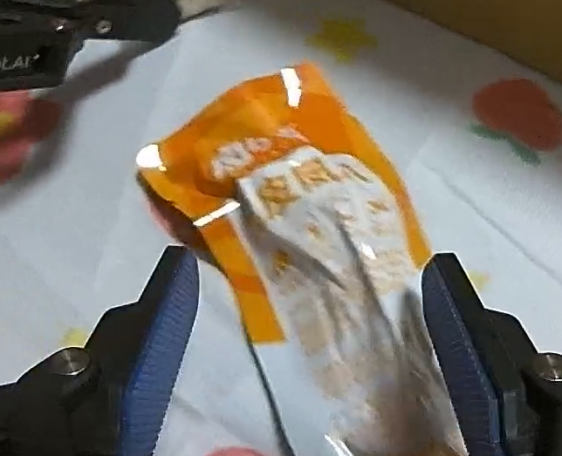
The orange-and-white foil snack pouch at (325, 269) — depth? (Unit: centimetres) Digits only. 13.6
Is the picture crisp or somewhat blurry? Somewhat blurry
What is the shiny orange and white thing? A foil packet or pouch
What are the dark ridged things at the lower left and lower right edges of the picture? Your gripper fingers
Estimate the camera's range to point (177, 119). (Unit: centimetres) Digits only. 18.2
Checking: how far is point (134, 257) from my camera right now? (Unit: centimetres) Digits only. 15.8
